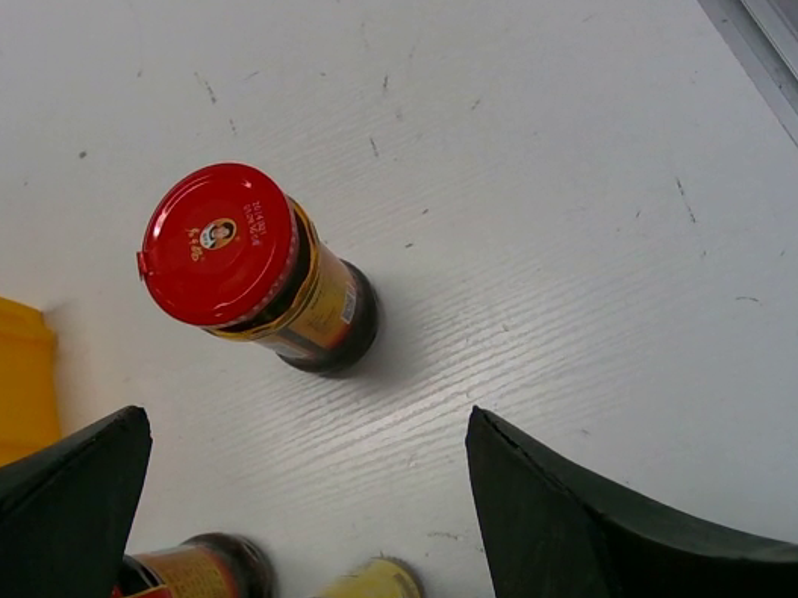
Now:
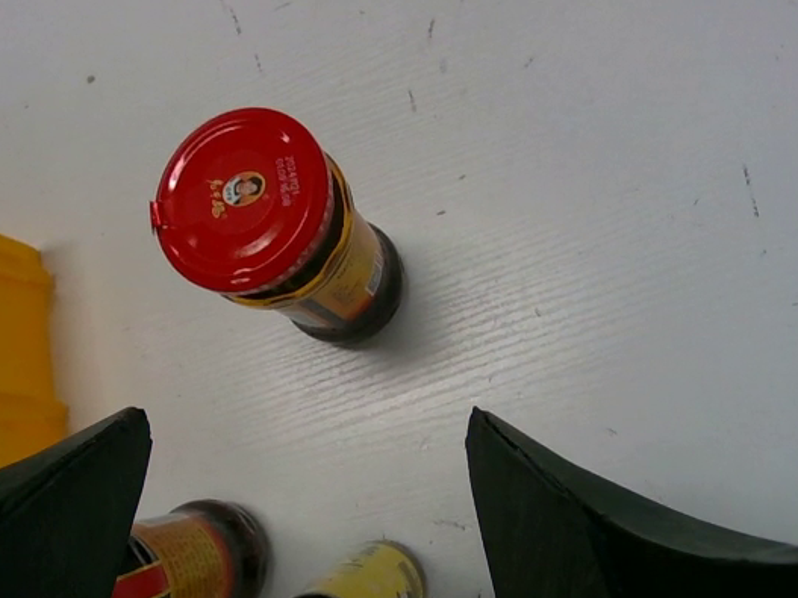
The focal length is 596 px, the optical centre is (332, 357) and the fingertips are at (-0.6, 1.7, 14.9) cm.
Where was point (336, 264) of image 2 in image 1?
[308, 294]
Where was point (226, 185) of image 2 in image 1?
[203, 232]
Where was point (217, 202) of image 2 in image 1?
[195, 247]
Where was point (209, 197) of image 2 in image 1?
[188, 244]
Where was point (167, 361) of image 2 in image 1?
[166, 405]
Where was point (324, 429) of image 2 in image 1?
[317, 455]
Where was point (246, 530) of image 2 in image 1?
[249, 558]
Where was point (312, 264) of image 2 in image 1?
[284, 294]
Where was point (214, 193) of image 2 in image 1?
[192, 240]
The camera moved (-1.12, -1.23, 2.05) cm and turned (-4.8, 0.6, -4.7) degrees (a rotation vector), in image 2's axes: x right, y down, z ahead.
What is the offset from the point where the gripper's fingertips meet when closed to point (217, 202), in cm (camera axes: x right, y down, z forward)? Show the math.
Match in image 1: (195, 247)
Lens distortion: small
With the camera's turn undone = (195, 247) rotated by (4.8, -0.6, 4.7) degrees = (197, 183)
Shift in x = 197 − 217 = -20 px
Pixels from centre = 197 − 332 = -135 px
Depth = (focal length × move right − pixels from centre × move ahead) / shift = (596 × (-1.12) − (-135) × 2.05) / (-20) = (-667.52 − (-276.75)) / (-20) = -390.77 / (-20) = 19.5 cm
Right of the camera = (x − centre x) × depth / focal length = (217 − 332) × 19.5 / 596 = -3.8 cm
Down from the camera = (y − centre y) × depth / focal length = (202 − 357) × 19.5 / 596 = -5.1 cm
From the fingertips = (right, down, depth) − fingertips = (-3.8, -5.1, 19.5) − (-0.6, 1.7, 14.9) = (-3.2, -6.8, 4.6) cm
Would the fingertips close on that exact spot? no
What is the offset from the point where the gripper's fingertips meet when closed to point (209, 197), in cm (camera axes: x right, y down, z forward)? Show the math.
Match in image 1: (188, 244)
Lens distortion: small
With the camera's turn undone = (188, 244) rotated by (4.8, -0.6, 4.7) degrees = (190, 179)
Shift in x = 190 − 209 = -19 px
Pixels from centre = 190 − 332 = -142 px
Depth = (focal length × move right − pixels from centre × move ahead) / shift = (596 × (-1.12) − (-142) × 2.05) / (-19) = (-667.52 − (-291.1)) / (-19) = -376.42 / (-19) = 19.8 cm
Right of the camera = (x − centre x) × depth / focal length = (209 − 332) × 19.8 / 596 = -4.1 cm
Down from the camera = (y − centre y) × depth / focal length = (197 − 357) × 19.8 / 596 = -5.3 cm
From the fingertips = (right, down, depth) − fingertips = (-4.1, -5.3, 19.8) − (-0.6, 1.7, 14.9) = (-3.5, -7.0, 4.9) cm
Would the fingertips close on that exact spot? no
